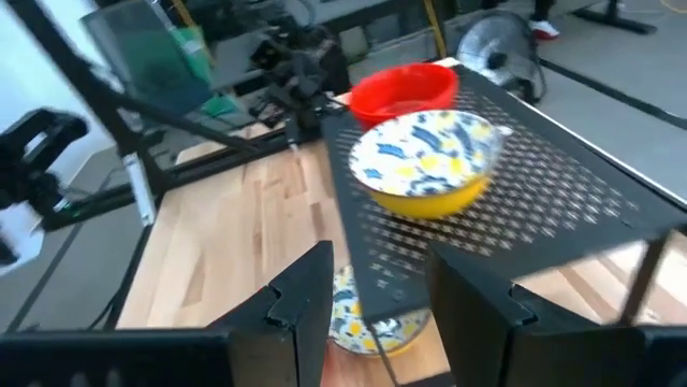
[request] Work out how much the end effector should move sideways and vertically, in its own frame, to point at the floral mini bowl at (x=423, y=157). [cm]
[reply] 6.0cm to the right, 2.5cm down.
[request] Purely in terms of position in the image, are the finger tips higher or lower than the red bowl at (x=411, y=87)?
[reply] Lower.
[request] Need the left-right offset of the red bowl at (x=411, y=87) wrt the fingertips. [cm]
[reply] 6.8cm to the right.
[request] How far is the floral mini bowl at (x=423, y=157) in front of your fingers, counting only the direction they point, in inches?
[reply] 8.5in.
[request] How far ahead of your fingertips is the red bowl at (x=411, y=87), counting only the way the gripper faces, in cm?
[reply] 34.6cm.
